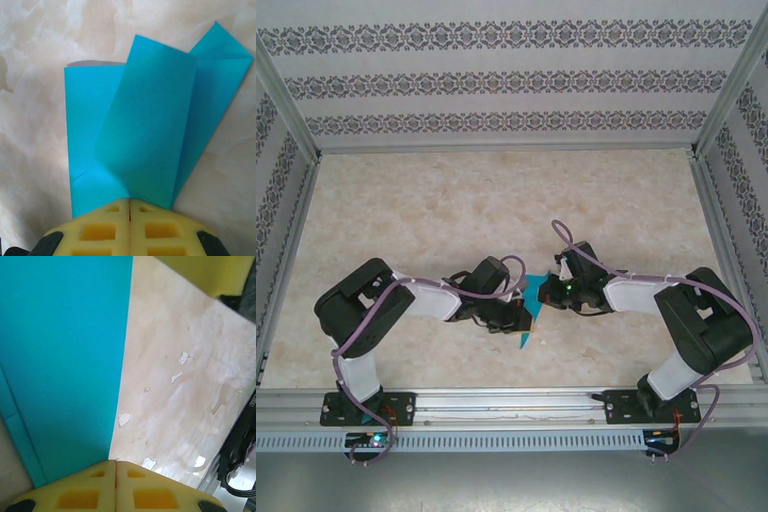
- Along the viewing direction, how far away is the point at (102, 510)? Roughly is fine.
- 6 centimeters.
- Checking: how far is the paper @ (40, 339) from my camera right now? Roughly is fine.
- 6 centimeters.
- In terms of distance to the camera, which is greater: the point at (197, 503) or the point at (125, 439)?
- The point at (125, 439).
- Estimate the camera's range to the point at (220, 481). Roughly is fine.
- 32 centimeters.
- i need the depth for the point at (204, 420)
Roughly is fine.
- 19 centimeters.
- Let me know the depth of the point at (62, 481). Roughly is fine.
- 7 centimeters.
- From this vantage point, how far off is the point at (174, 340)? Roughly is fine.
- 11 centimeters.
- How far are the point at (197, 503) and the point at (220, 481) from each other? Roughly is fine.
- 28 centimeters.
